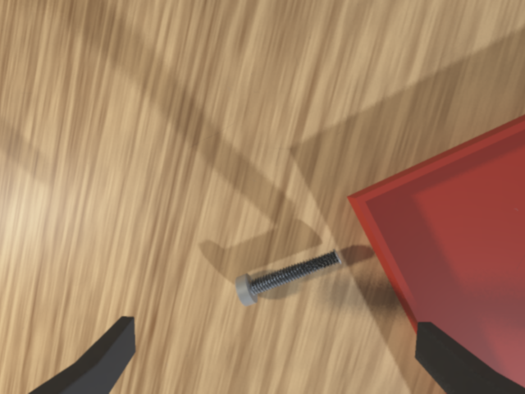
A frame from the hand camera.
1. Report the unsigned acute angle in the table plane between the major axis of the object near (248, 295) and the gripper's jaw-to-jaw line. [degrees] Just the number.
24
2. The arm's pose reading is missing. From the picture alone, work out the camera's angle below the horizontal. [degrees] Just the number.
83
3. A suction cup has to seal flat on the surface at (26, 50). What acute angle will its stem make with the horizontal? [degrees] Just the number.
90
